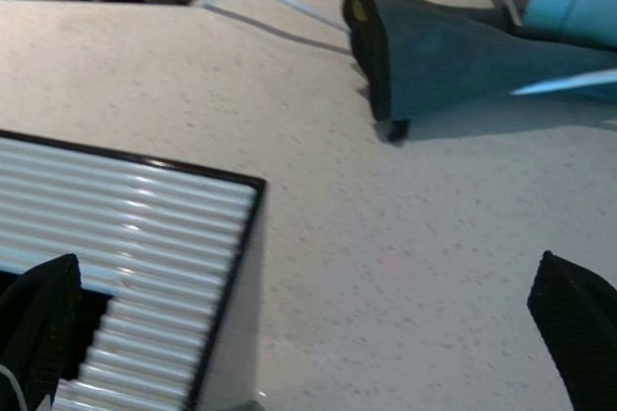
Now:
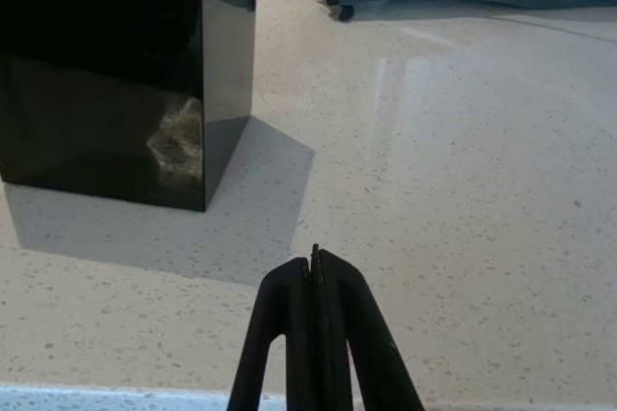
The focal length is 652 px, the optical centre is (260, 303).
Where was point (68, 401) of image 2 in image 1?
out of view
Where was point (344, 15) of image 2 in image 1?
[396, 133]
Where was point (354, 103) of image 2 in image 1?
[406, 361]
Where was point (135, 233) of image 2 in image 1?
out of view
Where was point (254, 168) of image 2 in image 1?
out of view
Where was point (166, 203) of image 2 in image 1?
out of view
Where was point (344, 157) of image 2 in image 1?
out of view
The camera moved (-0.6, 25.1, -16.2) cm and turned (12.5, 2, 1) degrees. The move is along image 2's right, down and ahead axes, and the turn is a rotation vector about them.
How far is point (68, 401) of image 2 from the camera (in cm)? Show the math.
In image 1: out of view, so can't triangulate
Estimated depth ~ 28.9 cm
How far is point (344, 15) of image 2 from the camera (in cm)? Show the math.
In image 1: (396, 133)
Lens distortion: small
With the camera's turn undone = (396, 133) rotated by (-12.5, -2, -1) degrees = (367, 278)
Disparity in y = 278 - 15 = 263 px
Pixels from centre = 278 - 303 = -25 px
Depth = (focal length * move down - pixels from centre * move ahead) / disparity = (652 * 25.1 - (-25) * (-16.2)) / 263 = (16365.2 - 405) / 263 = 15960.2 / 263 = 60.7 cm
